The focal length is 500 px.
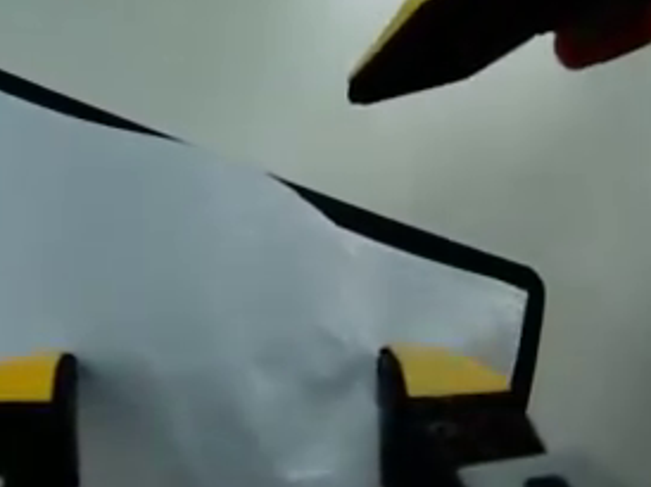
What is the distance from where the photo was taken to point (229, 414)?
119 millimetres

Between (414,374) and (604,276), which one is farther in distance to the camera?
(604,276)

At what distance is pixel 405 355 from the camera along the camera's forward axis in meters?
0.119

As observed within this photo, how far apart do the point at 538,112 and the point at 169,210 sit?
0.576ft

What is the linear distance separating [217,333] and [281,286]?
0.073ft

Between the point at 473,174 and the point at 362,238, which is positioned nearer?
the point at 362,238

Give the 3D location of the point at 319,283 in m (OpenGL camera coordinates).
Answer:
(-0.001, -0.011, -0.142)

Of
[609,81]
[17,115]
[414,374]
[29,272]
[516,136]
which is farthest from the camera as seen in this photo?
[609,81]

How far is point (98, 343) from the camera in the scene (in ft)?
0.405

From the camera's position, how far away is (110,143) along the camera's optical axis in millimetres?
164

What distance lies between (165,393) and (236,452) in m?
0.024

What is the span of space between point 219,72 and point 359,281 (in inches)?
4.71

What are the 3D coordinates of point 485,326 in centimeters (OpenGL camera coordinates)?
(4.8, -2.6, -14.3)

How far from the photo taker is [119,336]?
0.126 metres

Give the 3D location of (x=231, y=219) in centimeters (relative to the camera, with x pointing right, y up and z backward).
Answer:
(-2.9, 0.7, -15.2)

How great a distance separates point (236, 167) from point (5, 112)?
0.325 ft

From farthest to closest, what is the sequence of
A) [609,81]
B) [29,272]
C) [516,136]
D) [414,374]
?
[609,81] → [516,136] → [29,272] → [414,374]

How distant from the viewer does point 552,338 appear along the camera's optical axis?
0.156 m

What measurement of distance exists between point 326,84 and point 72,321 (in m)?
0.144

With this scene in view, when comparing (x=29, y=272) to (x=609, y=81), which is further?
(x=609, y=81)

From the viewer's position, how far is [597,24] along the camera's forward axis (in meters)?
0.124

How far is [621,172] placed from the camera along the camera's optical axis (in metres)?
0.207

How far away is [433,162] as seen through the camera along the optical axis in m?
0.193
